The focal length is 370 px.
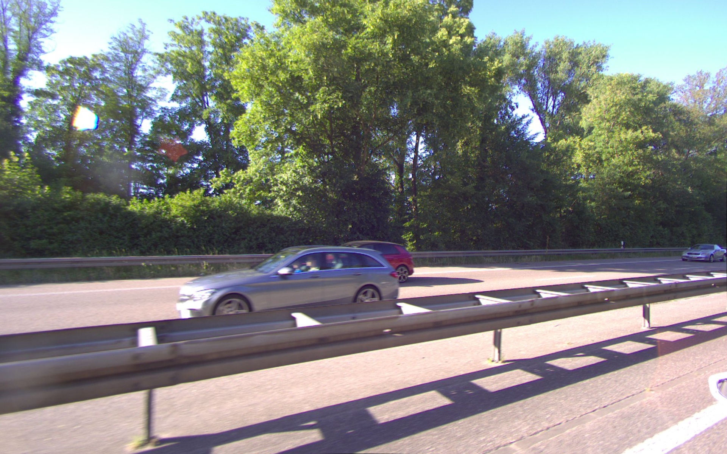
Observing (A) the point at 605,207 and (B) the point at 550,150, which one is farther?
(A) the point at 605,207

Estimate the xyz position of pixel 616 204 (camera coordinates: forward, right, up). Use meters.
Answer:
(33.04, 22.15, 2.20)

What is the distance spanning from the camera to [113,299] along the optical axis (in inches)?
358

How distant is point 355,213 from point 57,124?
31.6 meters

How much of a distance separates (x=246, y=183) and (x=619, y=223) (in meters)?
33.5

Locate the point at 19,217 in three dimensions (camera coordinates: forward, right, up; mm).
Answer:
(13956, -12990, 428)

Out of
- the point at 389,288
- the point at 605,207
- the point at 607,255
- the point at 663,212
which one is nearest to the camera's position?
the point at 389,288

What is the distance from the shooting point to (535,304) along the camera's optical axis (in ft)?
15.9

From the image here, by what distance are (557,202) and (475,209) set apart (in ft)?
30.3

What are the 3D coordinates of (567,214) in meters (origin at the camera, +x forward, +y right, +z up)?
(30.30, 16.32, 1.18)

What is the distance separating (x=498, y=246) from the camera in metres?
26.2

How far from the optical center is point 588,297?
18.1 ft

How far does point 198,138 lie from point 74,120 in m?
15.0

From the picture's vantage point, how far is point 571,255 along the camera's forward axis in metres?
26.9

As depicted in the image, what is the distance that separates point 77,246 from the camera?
14366mm

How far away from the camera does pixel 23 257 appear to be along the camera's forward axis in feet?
40.0

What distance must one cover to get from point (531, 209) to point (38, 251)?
28212mm

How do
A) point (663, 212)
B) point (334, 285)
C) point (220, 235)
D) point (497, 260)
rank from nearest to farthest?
1. point (334, 285)
2. point (220, 235)
3. point (497, 260)
4. point (663, 212)

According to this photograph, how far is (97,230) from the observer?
15.3 meters

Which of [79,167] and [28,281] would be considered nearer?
[28,281]

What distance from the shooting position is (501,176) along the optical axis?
86.3ft

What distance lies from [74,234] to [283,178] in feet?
28.5
